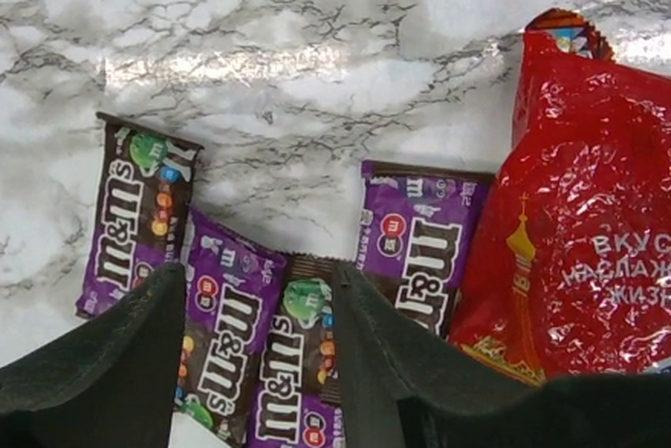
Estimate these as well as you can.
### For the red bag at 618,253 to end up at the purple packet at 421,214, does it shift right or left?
left

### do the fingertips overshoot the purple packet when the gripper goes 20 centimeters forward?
yep

